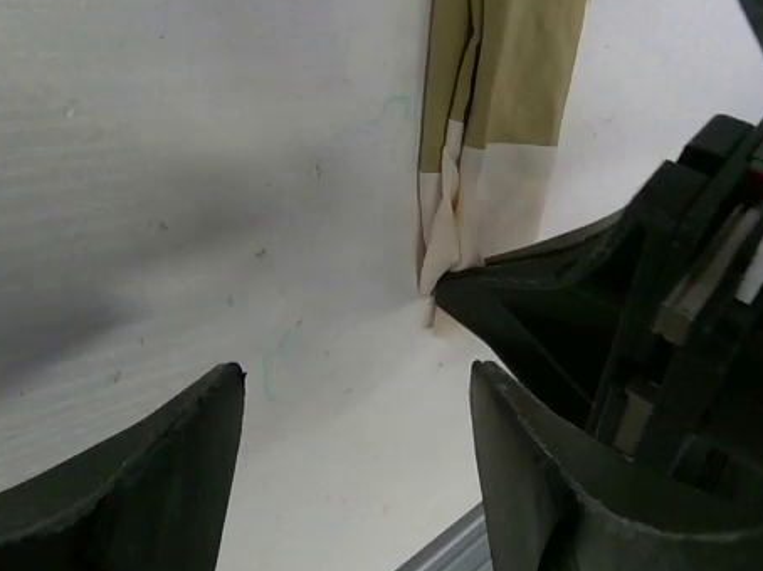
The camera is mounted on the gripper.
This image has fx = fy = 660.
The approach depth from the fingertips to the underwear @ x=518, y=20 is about 13 centimetres.
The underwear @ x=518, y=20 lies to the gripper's right.
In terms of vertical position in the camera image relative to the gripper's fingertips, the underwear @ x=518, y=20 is further up.
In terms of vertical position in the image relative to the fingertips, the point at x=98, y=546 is further down.
